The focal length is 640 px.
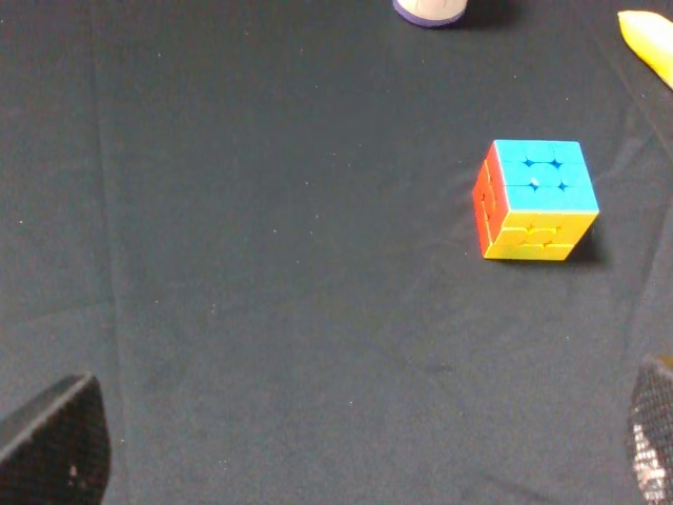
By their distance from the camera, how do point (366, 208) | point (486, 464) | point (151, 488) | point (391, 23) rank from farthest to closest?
point (391, 23), point (366, 208), point (486, 464), point (151, 488)

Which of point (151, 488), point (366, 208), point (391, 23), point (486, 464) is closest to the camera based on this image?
point (151, 488)

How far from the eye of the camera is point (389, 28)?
53.0cm

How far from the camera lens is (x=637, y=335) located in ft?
1.32

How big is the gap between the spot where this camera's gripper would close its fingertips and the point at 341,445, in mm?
233

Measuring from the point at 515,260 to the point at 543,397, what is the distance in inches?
3.65

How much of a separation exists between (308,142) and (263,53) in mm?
95

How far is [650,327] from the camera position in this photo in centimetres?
40.6

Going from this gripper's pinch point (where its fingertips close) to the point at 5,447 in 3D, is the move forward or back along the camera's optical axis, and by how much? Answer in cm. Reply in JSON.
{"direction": "back", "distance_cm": 2.6}

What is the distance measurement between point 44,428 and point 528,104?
1.525ft

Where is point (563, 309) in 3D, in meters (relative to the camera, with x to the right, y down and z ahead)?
(0.140, 0.034, 0.406)

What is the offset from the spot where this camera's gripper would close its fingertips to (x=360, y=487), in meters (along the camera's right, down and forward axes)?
(0.006, 0.091, 0.211)

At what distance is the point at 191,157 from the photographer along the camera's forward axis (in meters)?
0.44

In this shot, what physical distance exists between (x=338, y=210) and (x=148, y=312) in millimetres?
138

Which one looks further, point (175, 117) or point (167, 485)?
point (175, 117)

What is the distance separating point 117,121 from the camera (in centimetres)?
44.7

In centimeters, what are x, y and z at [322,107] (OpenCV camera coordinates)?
(-1.5, -11.1, 47.5)

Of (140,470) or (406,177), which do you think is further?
(406,177)

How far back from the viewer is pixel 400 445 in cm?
34.9

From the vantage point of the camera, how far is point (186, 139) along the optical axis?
44.5 cm

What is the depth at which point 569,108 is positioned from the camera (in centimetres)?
50.3

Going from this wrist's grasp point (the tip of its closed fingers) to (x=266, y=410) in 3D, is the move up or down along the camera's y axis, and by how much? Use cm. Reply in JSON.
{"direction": "down", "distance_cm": 5.5}

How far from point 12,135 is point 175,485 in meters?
0.26

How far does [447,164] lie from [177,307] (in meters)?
0.21

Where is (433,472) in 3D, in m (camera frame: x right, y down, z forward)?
(0.049, 0.116, 0.344)

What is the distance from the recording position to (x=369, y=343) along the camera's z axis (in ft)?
1.24
